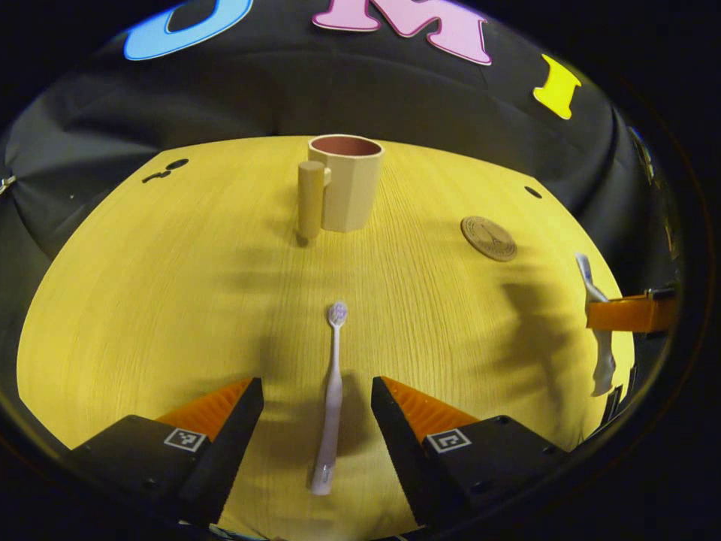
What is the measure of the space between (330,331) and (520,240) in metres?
0.328

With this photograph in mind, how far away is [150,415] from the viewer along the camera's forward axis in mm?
97

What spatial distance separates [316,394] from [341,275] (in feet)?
0.399

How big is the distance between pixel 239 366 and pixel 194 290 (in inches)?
3.75

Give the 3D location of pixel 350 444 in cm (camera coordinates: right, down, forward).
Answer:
(0.0, 13.7, 12.7)

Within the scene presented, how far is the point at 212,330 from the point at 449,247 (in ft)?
0.880

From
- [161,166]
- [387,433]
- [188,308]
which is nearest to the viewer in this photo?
[387,433]

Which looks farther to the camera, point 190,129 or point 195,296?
point 190,129

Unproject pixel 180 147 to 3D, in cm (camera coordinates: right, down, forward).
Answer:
(-44.0, -37.1, 41.0)

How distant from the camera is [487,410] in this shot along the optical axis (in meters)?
0.154

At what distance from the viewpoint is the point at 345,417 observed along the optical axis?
141 mm

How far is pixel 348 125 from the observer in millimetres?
444

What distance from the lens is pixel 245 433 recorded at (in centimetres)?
8.3

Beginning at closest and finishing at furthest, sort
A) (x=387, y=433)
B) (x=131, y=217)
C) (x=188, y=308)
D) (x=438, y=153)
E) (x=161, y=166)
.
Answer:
(x=387, y=433), (x=188, y=308), (x=131, y=217), (x=161, y=166), (x=438, y=153)

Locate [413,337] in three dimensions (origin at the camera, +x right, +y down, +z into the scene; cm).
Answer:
(4.6, 6.4, 19.4)

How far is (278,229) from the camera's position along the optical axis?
25.3cm

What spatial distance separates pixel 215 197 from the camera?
27.9 cm

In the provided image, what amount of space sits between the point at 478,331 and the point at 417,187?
0.267 m

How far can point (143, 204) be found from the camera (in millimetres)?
253

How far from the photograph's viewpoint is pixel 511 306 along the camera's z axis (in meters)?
0.232

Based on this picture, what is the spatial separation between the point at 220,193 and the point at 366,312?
0.276m

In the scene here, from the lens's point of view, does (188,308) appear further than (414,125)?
No

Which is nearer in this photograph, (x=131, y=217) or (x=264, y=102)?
(x=131, y=217)
